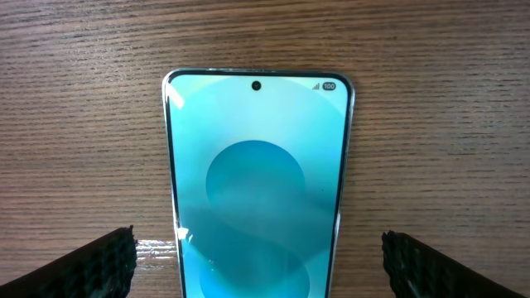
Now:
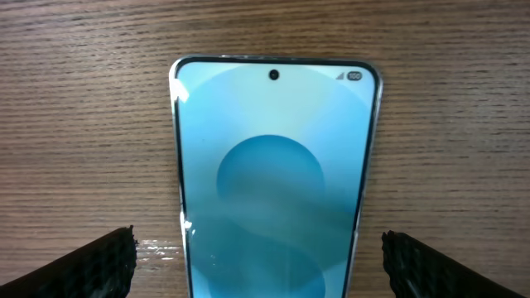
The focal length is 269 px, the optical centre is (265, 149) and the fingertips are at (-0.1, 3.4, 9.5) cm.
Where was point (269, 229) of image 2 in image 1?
[256, 228]
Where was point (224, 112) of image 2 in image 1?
[211, 120]
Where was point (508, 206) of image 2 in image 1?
[477, 205]
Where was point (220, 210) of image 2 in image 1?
[210, 210]
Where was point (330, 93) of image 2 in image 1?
[307, 102]
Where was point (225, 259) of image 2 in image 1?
[216, 257]
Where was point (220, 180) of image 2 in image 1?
[209, 182]
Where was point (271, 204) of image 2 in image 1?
[256, 204]
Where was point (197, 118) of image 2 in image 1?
[187, 125]
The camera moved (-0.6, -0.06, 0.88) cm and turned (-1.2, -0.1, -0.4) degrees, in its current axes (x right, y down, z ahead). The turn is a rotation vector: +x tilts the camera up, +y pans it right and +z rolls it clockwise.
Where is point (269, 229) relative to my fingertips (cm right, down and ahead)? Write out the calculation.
In image 1: (256, 228)
Lens distortion: small
Without the rotation = (256, 228) rotated by (1.2, 0.1, 0.4) degrees = (256, 222)
Disparity in x = 256 − 269 = -13 px
Pixels from centre = 256 − 265 = -9 px
Depth = (focal length × move right − pixels from centre × move ahead) / disparity = (269 × (-0.6) − (-9) × 0.88) / (-13) = (-161.4 − (-7.92)) / (-13) = -153.48 / (-13) = 11.8 cm
Right of the camera = (x − centre x) × depth / focal length = (269 − 265) × 11.8 / 269 = 0.2 cm
Down from the camera = (y − centre y) × depth / focal length = (229 − 149) × 11.8 / 269 = 3.5 cm
Offset = (right, down, depth) − fingertips = (0.2, 3.5, 11.8) − (-0.1, 3.4, 9.5) = (0.3, 0.1, 2.3) cm
Would the fingertips close on that exact spot? no
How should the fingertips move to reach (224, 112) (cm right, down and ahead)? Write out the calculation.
In image 1: (211, 120)
Lens distortion: small
Without the rotation = (211, 120) rotated by (1.2, 0.1, 0.4) degrees = (212, 114)
Disparity in x = 212 − 224 = -12 px
Pixels from centre = 212 − 265 = -53 px
Depth = (focal length × move right − pixels from centre × move ahead) / disparity = (269 × (-0.6) − (-53) × 0.88) / (-12) = (-161.4 − (-46.64)) / (-12) = -114.76 / (-12) = 9.6 cm
Right of the camera = (x − centre x) × depth / focal length = (224 − 265) × 9.6 / 269 = -1.5 cm
Down from the camera = (y − centre y) × depth / focal length = (112 − 149) × 9.6 / 269 = -1.3 cm
Offset = (right, down, depth) − fingertips = (-1.5, -1.3, 9.6) − (-0.1, 3.4, 9.5) = (-1.4, -4.7, 0.1) cm
Would the fingertips close on that exact spot? no
